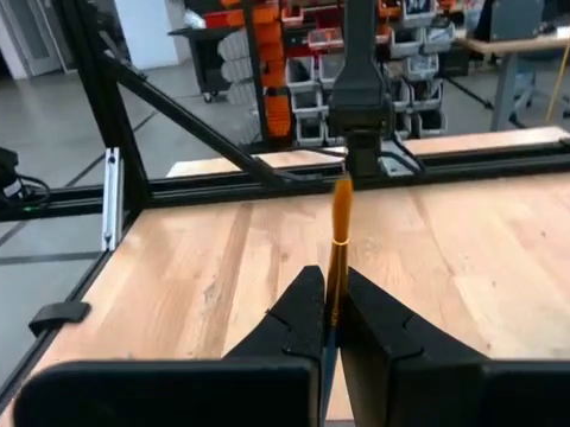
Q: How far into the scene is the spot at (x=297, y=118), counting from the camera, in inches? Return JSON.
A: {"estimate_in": 90.6}
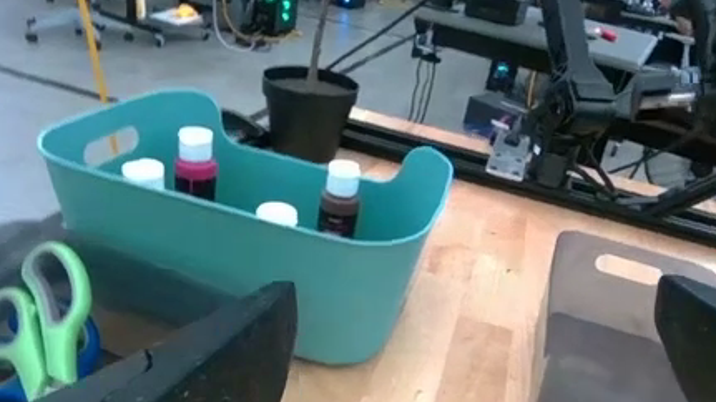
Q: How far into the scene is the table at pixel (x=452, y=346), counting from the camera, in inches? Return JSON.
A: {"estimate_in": 16.6}
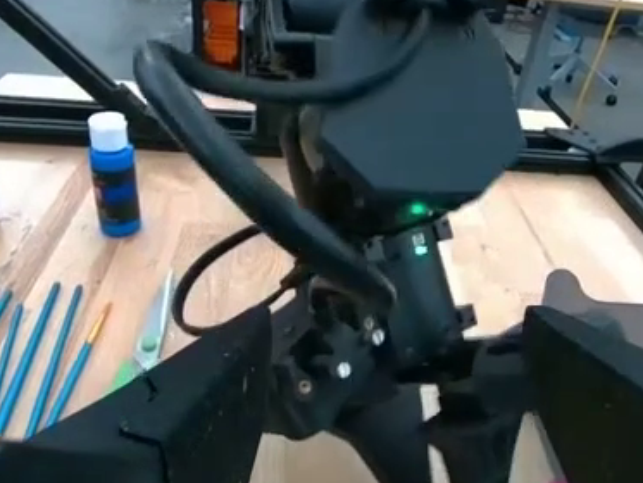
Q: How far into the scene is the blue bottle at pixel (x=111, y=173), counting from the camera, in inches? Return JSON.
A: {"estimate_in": 17.0}
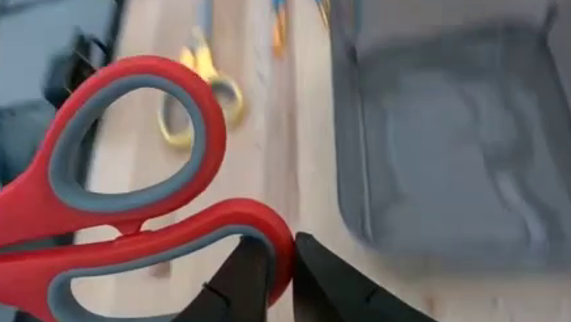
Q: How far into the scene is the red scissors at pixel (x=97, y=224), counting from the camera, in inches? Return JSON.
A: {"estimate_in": 4.1}
